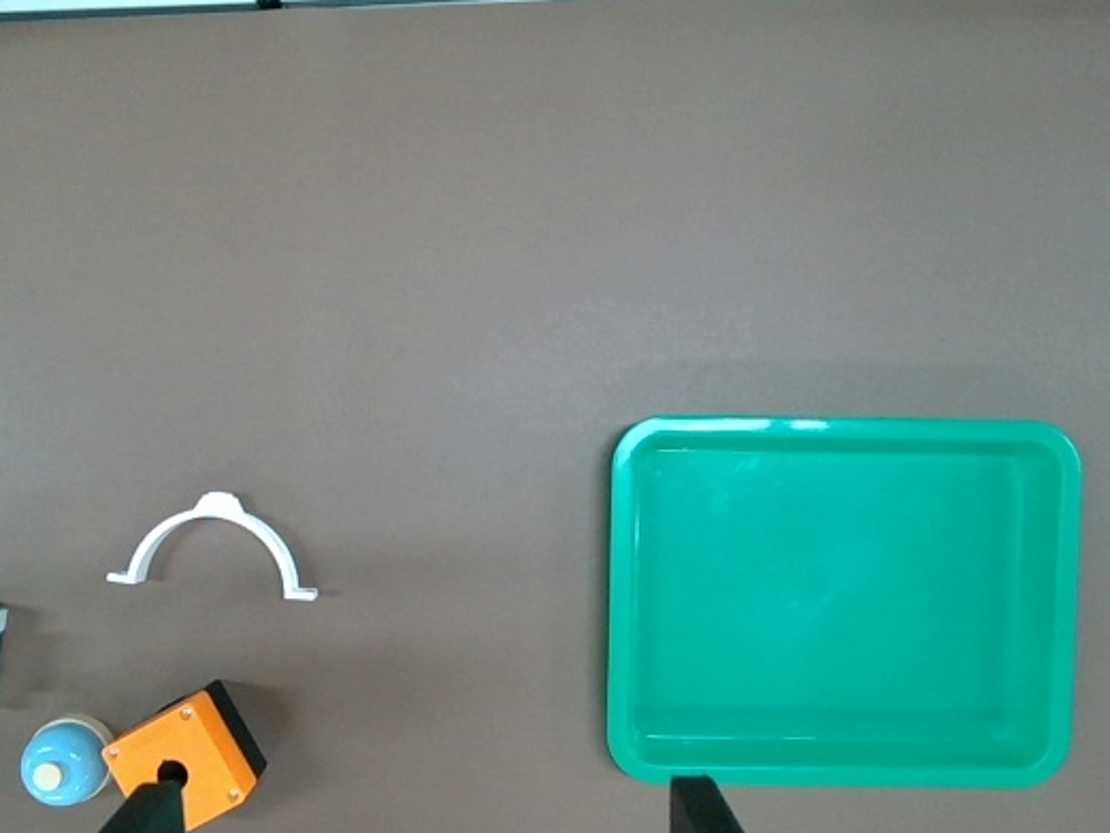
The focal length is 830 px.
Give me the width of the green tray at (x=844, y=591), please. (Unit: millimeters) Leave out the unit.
328

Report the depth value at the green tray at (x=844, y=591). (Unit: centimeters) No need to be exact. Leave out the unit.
61

